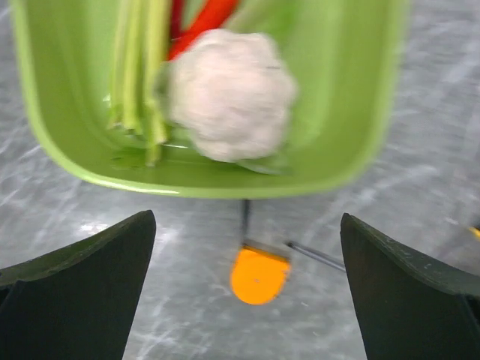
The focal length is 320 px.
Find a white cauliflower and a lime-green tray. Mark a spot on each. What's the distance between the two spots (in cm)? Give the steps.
White cauliflower: pixel (232, 82), depth ≈ 23.1 cm
Lime-green tray: pixel (337, 35), depth ≈ 31.9 cm
Offset across the image ≈ 12.2 cm
Depth offset = 31.9 − 23.1 = 8.8 cm
Distance = √(offset across the image² + depth offset²) = √(12.2² + 8.8²) = 15.0 cm
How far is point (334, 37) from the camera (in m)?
0.322
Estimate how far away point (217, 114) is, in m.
0.234
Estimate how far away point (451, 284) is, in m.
0.072
